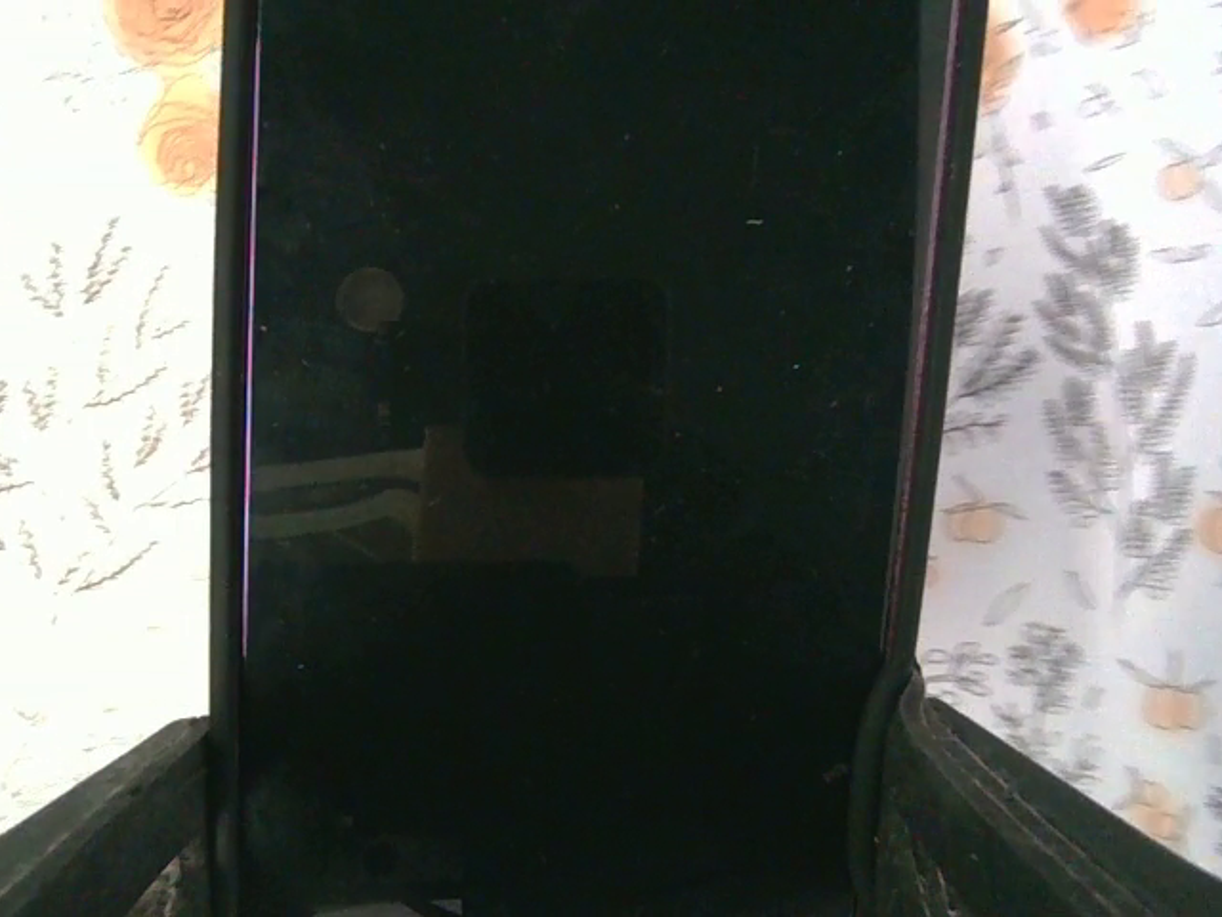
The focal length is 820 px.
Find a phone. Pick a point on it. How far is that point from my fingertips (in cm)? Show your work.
Where the fingertips would meet: at (551, 757), depth ≈ 9.5 cm
Phone: at (573, 256), depth ≈ 8.1 cm
Forward = object depth - fingertip depth = 8.1 - 9.5 = -1.4 cm
Right of the fingertips ≈ 0.2 cm
Down from the fingertips ≈ -5.5 cm
Distance = √(forward² + right² + down²) = √((-1.4)² + 0.2² + (-5.5)²) = 5.7 cm
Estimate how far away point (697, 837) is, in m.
0.09
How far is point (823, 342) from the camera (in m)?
0.08
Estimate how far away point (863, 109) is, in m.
0.08
